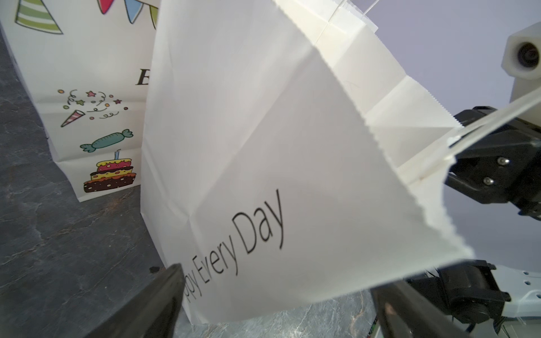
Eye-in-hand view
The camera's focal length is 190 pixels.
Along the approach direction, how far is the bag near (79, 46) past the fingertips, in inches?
3
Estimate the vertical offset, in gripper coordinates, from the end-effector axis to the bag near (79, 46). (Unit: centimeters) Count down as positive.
-10
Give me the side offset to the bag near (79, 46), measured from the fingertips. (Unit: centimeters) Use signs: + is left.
12
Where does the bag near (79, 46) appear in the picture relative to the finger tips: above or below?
above
